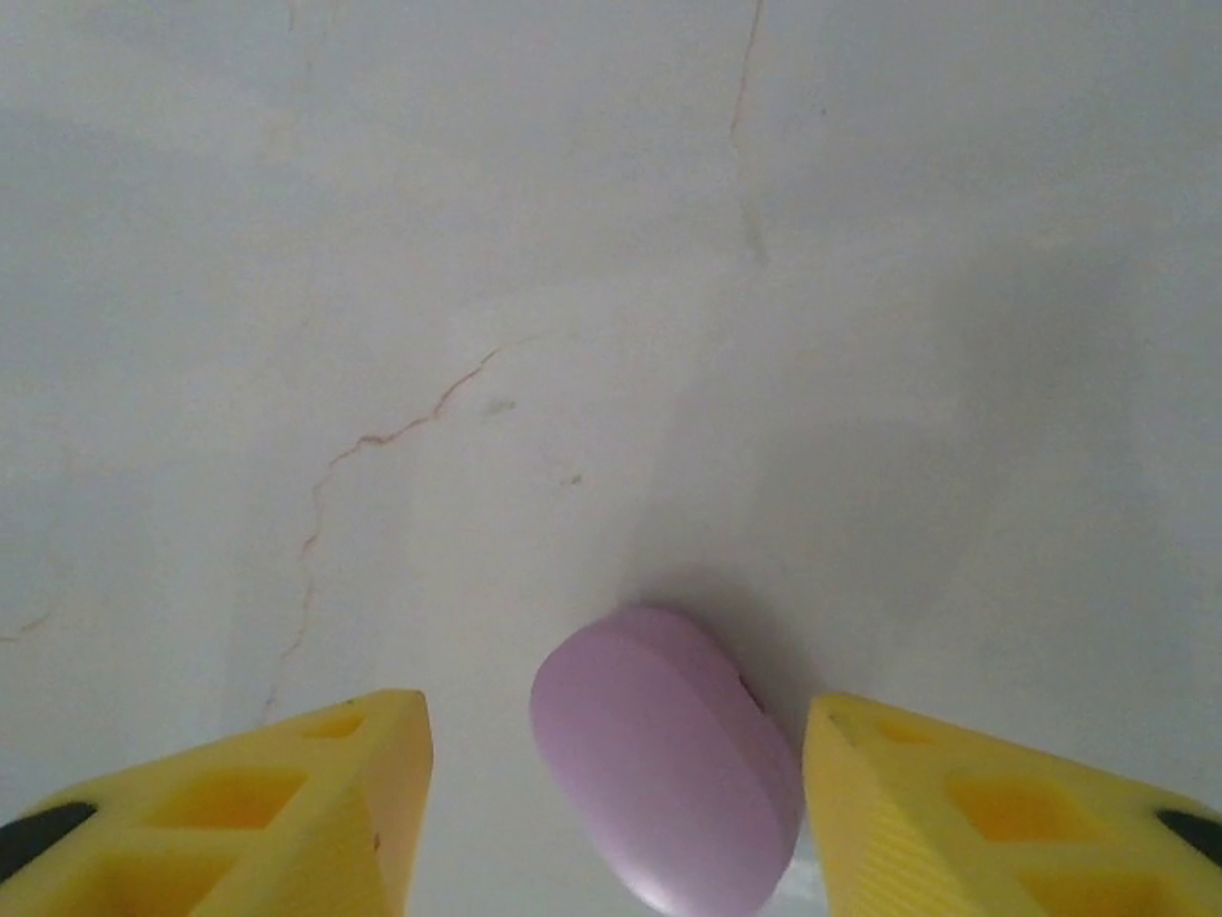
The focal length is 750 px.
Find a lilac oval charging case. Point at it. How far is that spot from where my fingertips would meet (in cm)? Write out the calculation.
Where the fingertips would meet: at (618, 726), depth ≈ 9.4 cm
Lilac oval charging case: at (680, 778), depth ≈ 13.3 cm
Ahead = object depth − fingertip depth = 13.3 − 9.4 = 3.9 cm
Right of the fingertips ≈ 1.2 cm
Down from the fingertips ≈ 2.3 cm
Distance = √(ahead² + right² + down²) = √(3.9² + 1.2² + 2.3²) = 4.7 cm
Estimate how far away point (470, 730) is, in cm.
19.0
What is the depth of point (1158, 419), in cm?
11.5
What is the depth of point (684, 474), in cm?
15.2
